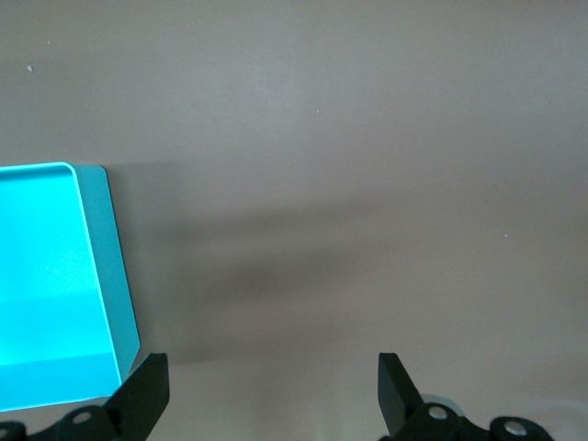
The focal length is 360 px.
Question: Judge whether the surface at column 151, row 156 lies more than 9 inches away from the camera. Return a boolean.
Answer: true

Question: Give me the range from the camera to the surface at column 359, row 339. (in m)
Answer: roughly 0.618 metres

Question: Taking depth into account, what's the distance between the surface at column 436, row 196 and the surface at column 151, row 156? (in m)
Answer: roughly 0.445 metres

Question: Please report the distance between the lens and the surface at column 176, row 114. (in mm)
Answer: roughly 510 millimetres

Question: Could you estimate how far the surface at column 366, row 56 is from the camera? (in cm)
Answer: roughly 51.3 centimetres

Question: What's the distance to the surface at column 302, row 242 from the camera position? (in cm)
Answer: roughly 56.9 centimetres

